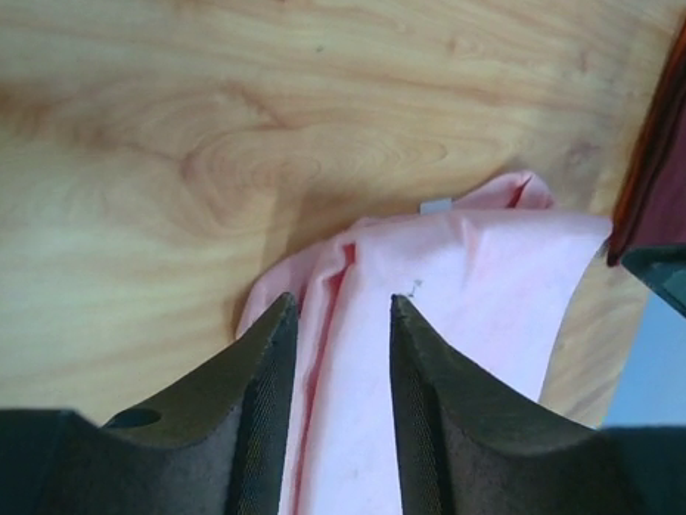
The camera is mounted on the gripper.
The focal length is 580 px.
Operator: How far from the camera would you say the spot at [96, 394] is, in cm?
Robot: 20.0
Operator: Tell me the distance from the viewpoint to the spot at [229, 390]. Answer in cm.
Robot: 8.8
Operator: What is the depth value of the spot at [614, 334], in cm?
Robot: 66.8
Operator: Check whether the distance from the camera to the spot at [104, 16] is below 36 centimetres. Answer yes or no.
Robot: yes
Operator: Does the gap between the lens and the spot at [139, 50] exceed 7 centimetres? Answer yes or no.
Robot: yes
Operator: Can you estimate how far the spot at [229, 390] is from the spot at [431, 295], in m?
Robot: 0.186
